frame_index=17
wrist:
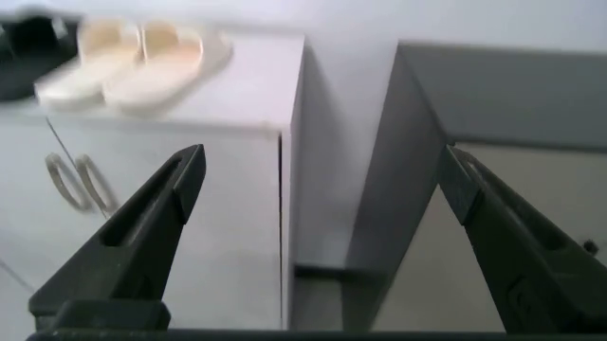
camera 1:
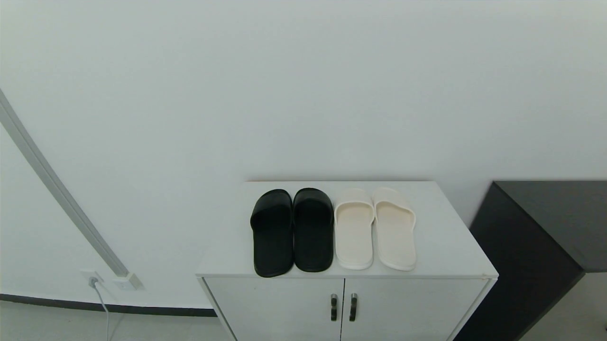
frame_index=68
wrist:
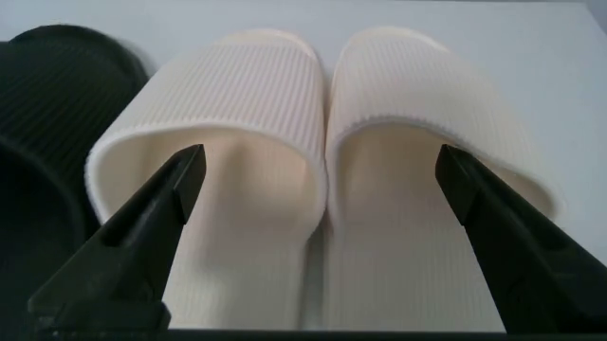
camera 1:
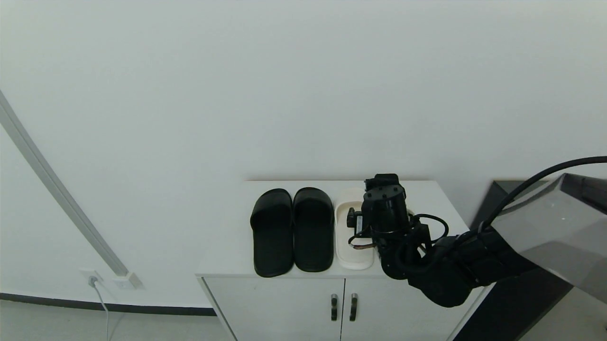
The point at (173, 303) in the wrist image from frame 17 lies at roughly six hundred six millimetres from the camera.
